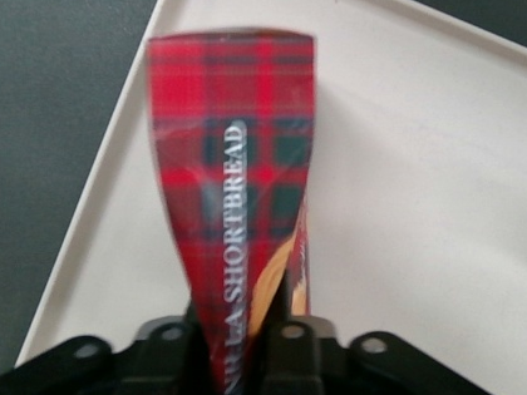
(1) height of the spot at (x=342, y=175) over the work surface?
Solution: Its height is 0.000 metres.
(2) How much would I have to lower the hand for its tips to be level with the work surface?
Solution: The drop is 0.061 metres.
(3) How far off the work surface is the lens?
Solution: The camera is at 0.224 metres.
